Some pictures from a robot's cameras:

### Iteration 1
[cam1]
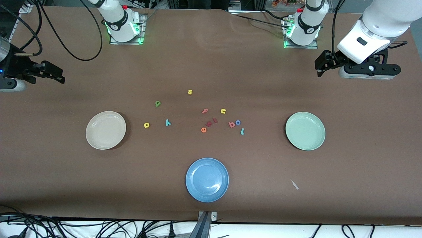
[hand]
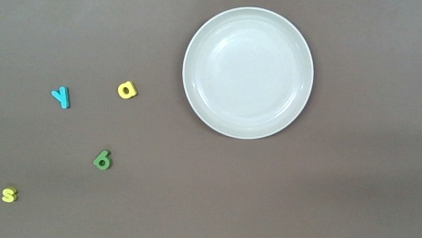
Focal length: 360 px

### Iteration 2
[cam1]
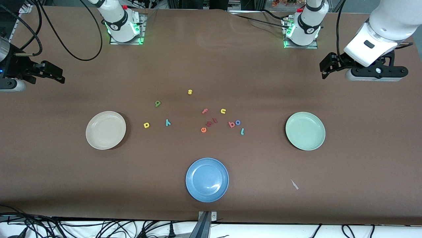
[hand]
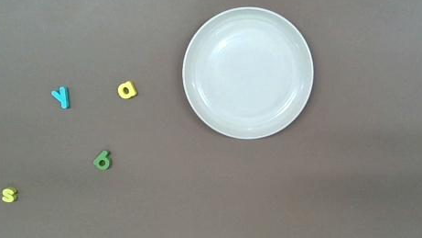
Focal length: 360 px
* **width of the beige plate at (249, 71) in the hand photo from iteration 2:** 20 centimeters
